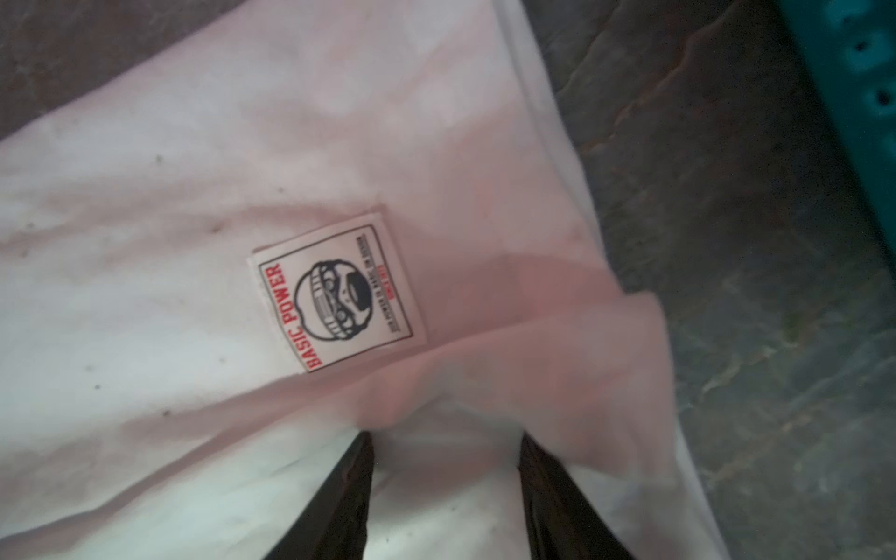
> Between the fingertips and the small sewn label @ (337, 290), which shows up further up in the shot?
the small sewn label @ (337, 290)
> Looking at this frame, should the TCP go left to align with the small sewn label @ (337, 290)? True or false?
true
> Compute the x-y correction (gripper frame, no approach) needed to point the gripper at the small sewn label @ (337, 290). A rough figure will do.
left 0.03 metres / up 0.04 metres
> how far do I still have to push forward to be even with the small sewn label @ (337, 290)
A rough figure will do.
0.02 metres
